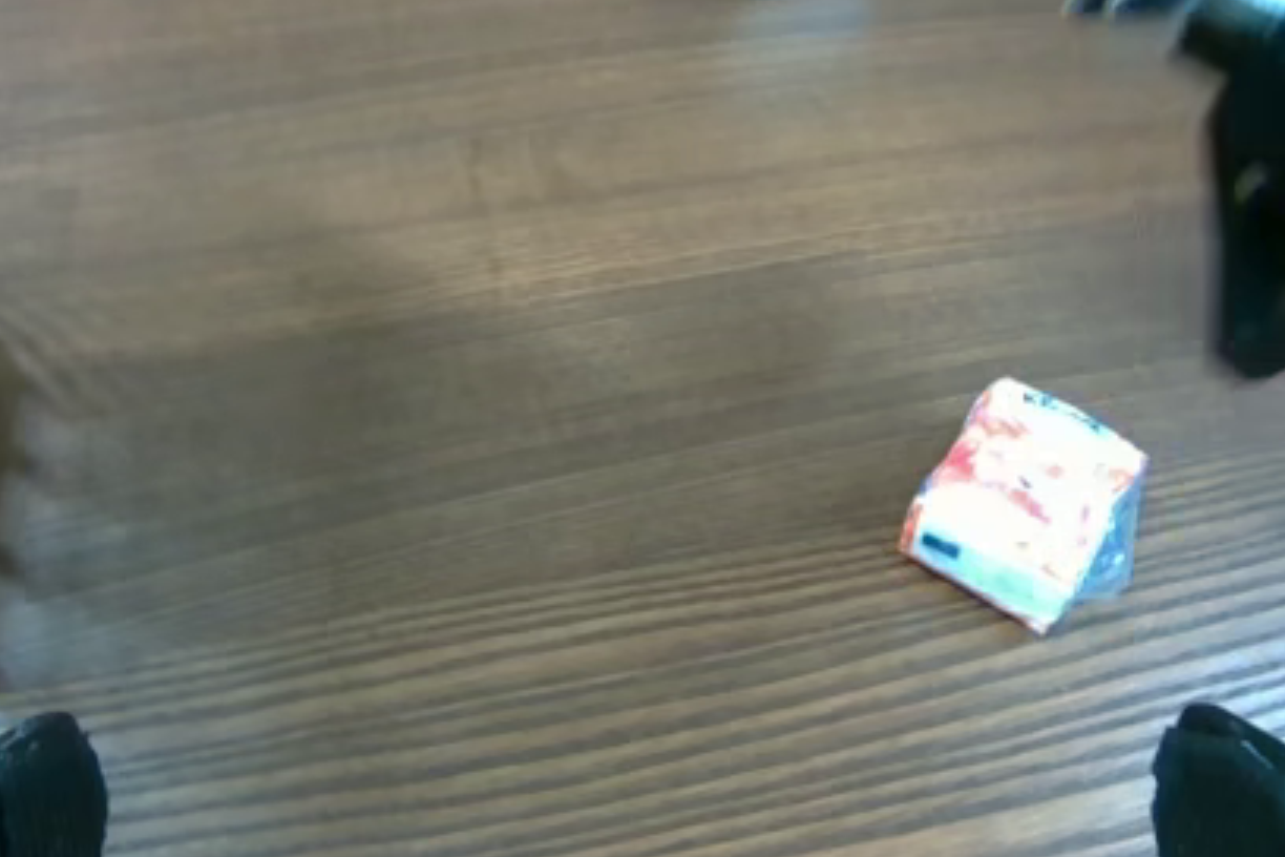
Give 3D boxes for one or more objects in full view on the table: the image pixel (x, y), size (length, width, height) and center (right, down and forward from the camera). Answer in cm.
1. small plastic packet: [1031, 511], [6.7, 6.5, 3.7], [12.5, 3.0, 32.8] cm

